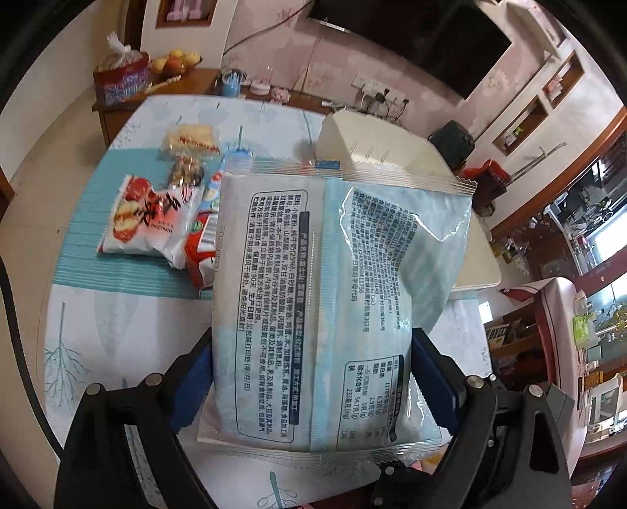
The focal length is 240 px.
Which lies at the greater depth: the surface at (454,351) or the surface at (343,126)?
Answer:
the surface at (343,126)
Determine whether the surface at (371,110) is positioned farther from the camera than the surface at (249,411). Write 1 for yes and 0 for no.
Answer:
1
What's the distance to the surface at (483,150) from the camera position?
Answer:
54.9 inches
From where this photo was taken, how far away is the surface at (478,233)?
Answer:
13.0 inches
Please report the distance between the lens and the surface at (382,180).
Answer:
4.0 inches
